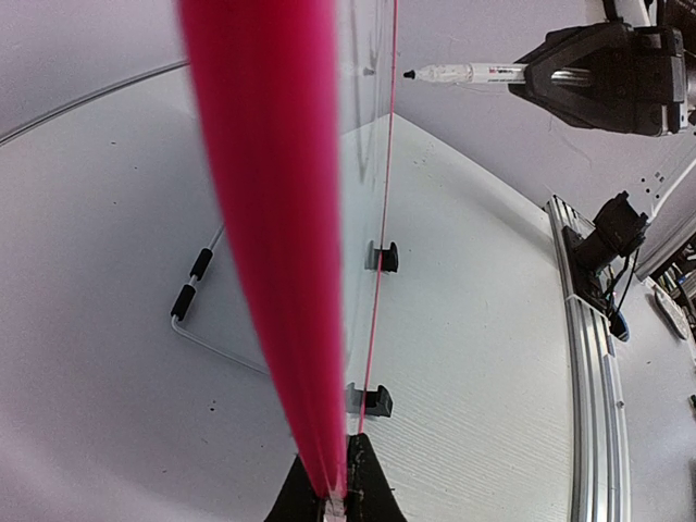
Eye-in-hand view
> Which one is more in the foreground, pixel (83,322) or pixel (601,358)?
pixel (83,322)
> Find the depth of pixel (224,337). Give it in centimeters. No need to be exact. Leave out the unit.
26
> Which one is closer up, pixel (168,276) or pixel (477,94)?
pixel (168,276)
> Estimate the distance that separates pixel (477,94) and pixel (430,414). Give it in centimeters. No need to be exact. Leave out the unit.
59
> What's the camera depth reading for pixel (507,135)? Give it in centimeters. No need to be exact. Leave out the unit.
66
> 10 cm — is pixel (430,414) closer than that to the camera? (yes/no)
No.
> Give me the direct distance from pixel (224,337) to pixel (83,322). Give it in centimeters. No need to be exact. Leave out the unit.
11
